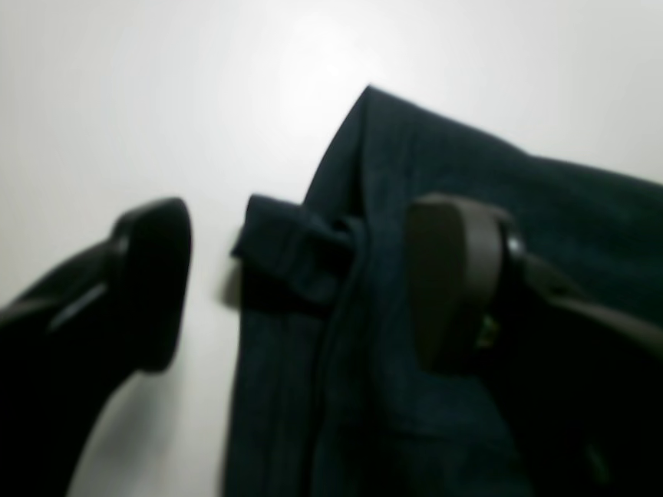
Q: Looking at this photo, what's the depth of the surface at x=333, y=311?
A: 154 millimetres B: 87 millimetres C: 49 millimetres
A: A
Q: Between the surface at x=333, y=311 and the surface at x=211, y=249, what's the distance?
A: 31 millimetres B: 55 millimetres
A: B
Q: For this image, determine the depth of the surface at x=15, y=154.
A: 158 millimetres B: 47 millimetres C: 86 millimetres
A: A
Q: How far does the camera sit from the surface at x=463, y=240?
A: 78 millimetres B: 134 millimetres C: 230 millimetres
A: A
Q: Estimate how far from the lens the surface at x=70, y=11 is.
A: 168 millimetres B: 104 millimetres
A: A
Q: 100 millimetres — is the surface at x=58, y=39 closer than that to the camera?
A: Yes B: No
A: B
Q: Find the distance between the surface at x=21, y=109 and the camera.
A: 161 millimetres B: 252 millimetres C: 618 millimetres D: 394 millimetres
A: A
